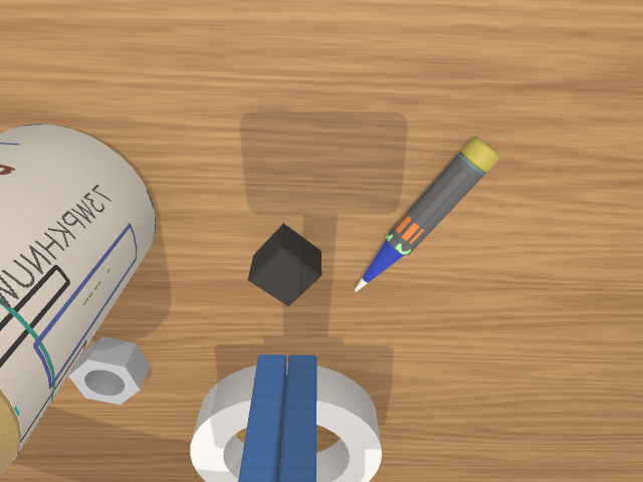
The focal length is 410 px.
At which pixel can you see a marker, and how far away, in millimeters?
[433, 205], 173 millimeters

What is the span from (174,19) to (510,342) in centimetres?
22.8

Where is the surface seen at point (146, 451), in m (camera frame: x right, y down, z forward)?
(-0.121, 0.145, 0.284)

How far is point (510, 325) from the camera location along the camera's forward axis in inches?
8.95

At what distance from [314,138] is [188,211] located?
67 millimetres

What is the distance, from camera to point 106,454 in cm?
28.5

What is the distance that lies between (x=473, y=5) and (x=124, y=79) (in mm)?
132

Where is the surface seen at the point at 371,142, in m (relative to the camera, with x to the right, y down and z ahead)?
(0.021, -0.041, 0.172)

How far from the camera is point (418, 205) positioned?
0.583 feet

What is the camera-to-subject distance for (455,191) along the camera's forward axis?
0.169 metres

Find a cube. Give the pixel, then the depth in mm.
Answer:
[285,265], 176 mm

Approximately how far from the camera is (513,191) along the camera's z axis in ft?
0.607

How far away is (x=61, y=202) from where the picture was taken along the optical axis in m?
0.131

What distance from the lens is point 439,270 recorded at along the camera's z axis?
0.207 m

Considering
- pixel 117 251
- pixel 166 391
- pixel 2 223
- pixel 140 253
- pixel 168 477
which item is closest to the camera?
pixel 2 223

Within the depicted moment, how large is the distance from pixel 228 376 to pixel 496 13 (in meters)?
0.223

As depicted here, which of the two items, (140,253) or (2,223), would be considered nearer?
(2,223)

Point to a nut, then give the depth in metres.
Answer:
(114,360), 0.217 metres

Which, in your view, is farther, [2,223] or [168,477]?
[168,477]

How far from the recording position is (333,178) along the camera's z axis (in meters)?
0.181
